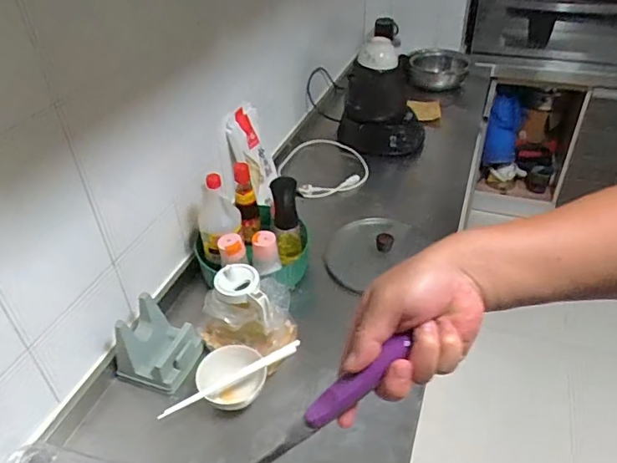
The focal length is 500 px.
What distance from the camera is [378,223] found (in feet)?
3.86

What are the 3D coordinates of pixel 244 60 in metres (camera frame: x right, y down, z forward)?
(-0.185, -0.495, 1.446)

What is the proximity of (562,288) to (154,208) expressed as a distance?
105.2 cm

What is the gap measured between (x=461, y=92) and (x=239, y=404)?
1.32 metres

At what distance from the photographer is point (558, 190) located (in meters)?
2.29

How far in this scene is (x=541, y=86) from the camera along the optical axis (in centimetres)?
162.3

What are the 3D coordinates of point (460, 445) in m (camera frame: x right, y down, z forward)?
(0.422, 0.597, 1.389)

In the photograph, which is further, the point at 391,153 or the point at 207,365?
the point at 391,153

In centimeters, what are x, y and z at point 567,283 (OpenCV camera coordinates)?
(20.1, 4.1, 38.7)

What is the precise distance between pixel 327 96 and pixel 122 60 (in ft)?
2.12

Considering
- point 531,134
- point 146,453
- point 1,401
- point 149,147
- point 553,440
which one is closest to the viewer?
point 1,401

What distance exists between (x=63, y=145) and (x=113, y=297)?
0.947 feet

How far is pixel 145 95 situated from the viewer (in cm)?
107.5

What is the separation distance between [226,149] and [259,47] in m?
0.37

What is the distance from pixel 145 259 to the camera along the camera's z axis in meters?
1.11

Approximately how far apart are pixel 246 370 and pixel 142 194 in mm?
603

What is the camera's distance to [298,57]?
1488 mm

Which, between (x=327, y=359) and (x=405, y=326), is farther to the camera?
(x=327, y=359)

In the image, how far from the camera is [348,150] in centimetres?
144.4

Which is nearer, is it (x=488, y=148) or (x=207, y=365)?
(x=207, y=365)

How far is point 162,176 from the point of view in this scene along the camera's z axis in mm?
1216

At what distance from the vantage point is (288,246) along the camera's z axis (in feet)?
3.49

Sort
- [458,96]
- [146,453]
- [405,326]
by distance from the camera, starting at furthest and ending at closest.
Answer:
[458,96]
[146,453]
[405,326]
